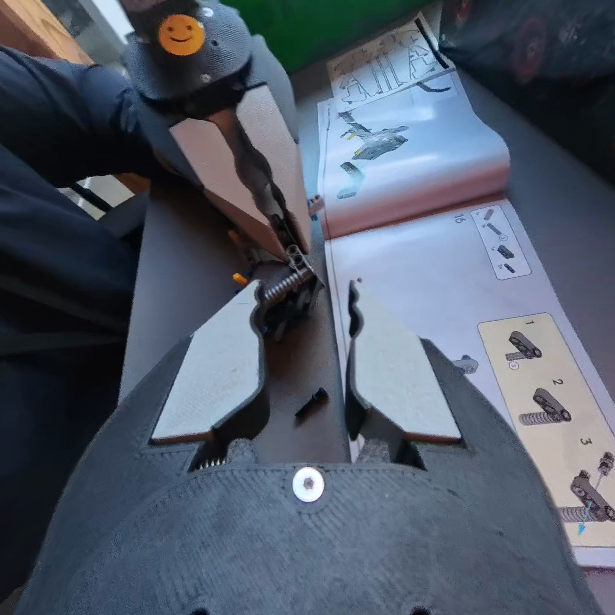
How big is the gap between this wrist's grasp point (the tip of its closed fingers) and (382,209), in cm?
8.9

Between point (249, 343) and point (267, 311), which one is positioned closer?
point (249, 343)

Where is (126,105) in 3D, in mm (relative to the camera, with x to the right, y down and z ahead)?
(-195, -218, 279)

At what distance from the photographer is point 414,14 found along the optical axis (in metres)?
0.295

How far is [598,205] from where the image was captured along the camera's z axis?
0.157 m

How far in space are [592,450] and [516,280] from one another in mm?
90

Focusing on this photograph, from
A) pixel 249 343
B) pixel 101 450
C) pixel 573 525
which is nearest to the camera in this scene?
pixel 101 450

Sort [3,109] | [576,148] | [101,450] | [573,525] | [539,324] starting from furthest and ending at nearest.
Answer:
1. [3,109]
2. [576,148]
3. [539,324]
4. [573,525]
5. [101,450]

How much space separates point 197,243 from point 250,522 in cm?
26.7

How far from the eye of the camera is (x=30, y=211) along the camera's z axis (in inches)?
9.48

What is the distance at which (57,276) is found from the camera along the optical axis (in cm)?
24.8

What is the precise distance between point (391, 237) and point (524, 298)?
0.293ft

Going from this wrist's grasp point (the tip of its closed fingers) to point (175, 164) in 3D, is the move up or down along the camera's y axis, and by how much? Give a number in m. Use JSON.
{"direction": "up", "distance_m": 0.068}

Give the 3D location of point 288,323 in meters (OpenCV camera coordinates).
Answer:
(-0.013, 0.011, 0.183)

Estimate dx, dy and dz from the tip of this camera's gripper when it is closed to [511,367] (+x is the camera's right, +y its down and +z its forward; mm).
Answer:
(111, 46, -13)

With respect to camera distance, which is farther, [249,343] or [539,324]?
[539,324]

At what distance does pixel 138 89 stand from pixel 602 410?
0.294m

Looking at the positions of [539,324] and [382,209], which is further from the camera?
[382,209]

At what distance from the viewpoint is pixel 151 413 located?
0.067m

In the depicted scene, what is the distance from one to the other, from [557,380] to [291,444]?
0.491 ft

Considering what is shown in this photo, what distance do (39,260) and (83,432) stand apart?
16.4 cm

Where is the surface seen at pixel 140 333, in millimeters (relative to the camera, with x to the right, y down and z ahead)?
(-157, 24, 243)

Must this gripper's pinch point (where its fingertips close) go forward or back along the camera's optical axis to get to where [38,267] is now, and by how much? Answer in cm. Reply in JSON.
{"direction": "forward", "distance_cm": 8.3}

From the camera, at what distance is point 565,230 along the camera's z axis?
158 millimetres

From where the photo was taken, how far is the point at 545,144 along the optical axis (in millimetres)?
184

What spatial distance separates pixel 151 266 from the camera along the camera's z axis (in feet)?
0.908

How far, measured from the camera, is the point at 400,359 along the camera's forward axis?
8.4 centimetres
